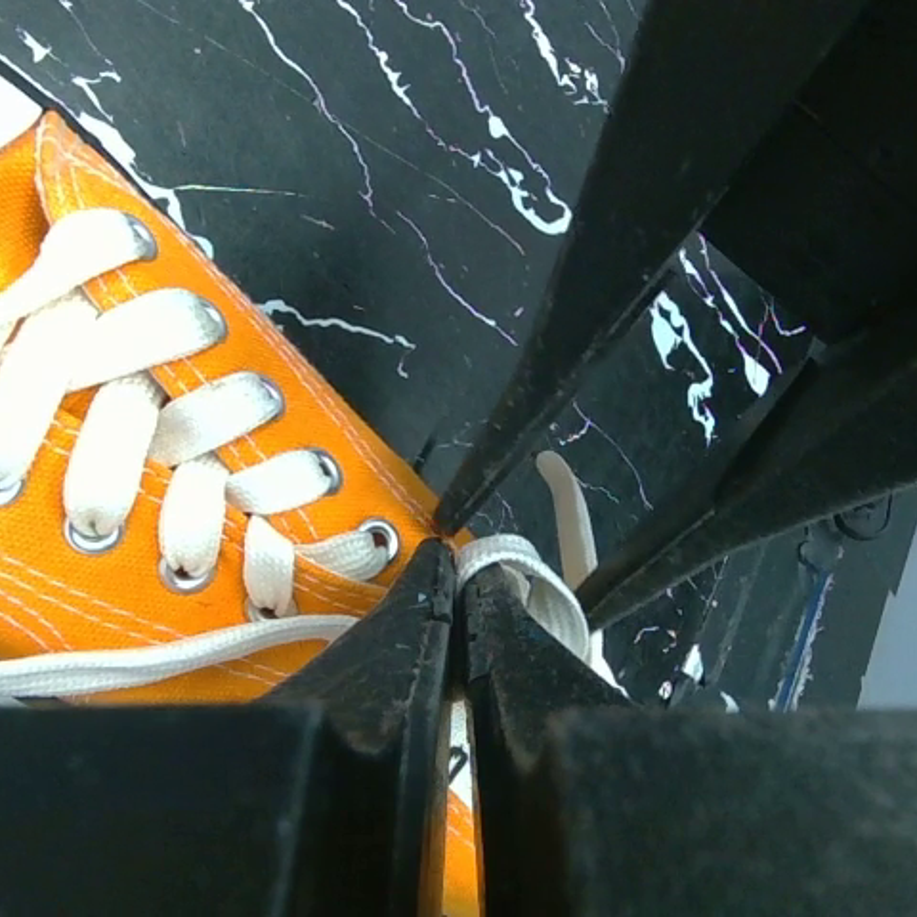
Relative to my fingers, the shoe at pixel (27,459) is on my left.
